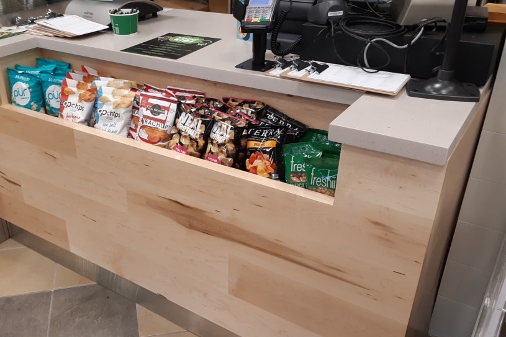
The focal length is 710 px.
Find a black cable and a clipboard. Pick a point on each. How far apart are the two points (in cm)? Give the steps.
Black cable: at (277, 29), depth ≈ 180.8 cm
Clipboard: at (352, 79), depth ≈ 166.2 cm
Offset in the image plane ≈ 21.2 cm
Depth offset = 180.8 − 166.2 = 14.6 cm
Straight-line distance = √(offset in the image plane² + depth offset²) = √(21.2² + 14.6²) = 25.7 cm
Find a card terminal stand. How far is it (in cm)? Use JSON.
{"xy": [259, 20], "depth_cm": 172.7}
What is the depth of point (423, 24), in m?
1.670
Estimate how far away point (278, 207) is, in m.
1.685
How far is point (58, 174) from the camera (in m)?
2.150
